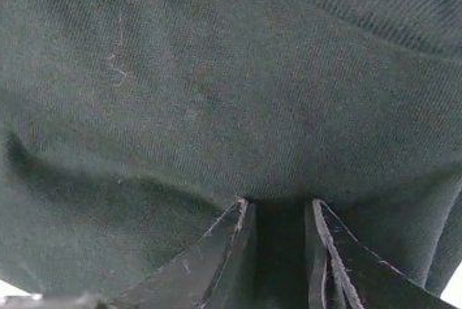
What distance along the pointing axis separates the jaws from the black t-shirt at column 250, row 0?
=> 0.019 m
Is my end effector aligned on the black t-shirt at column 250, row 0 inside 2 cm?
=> No
